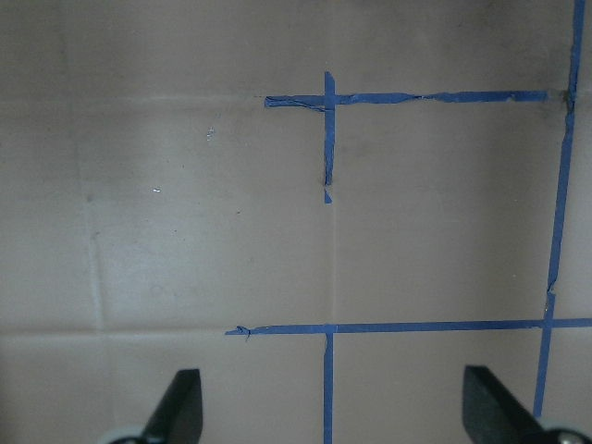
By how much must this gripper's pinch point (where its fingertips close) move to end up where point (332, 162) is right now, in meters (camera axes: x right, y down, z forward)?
(0.023, -0.118, 0.273)

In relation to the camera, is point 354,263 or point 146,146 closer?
point 146,146

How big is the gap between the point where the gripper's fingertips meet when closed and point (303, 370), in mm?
337

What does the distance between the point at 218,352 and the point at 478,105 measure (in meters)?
0.374

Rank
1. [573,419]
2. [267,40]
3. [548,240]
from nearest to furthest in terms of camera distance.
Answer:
[267,40] → [548,240] → [573,419]

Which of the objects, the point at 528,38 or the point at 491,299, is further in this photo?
the point at 491,299

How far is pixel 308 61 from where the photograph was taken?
413 mm

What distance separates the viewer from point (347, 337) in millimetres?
472

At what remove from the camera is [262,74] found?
415 mm

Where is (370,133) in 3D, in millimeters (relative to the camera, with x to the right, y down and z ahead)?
(72, -88, 428)

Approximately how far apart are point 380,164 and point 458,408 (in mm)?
296

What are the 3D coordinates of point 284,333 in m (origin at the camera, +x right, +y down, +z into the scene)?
(-0.015, 0.122, 0.470)

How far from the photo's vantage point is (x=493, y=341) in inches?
18.74

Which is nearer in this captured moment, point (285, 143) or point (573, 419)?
point (285, 143)

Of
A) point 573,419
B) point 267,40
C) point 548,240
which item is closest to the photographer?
point 267,40

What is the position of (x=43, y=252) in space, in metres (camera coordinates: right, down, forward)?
(-0.265, 0.032, 0.447)

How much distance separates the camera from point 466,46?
412 millimetres

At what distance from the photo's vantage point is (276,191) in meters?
0.438

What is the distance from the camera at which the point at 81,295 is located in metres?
0.457

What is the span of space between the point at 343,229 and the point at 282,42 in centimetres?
19.4

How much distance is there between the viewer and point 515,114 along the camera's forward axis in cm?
42.5

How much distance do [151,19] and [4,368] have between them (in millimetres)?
406

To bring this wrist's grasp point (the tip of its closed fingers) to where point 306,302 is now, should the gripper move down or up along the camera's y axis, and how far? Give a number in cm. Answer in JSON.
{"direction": "down", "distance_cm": 2.8}

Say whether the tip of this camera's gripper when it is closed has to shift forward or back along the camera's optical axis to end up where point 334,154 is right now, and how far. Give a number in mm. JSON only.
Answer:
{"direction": "forward", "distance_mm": 271}

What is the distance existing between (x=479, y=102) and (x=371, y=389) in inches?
12.92

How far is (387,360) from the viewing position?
47.9cm

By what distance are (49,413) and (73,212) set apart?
0.784 ft
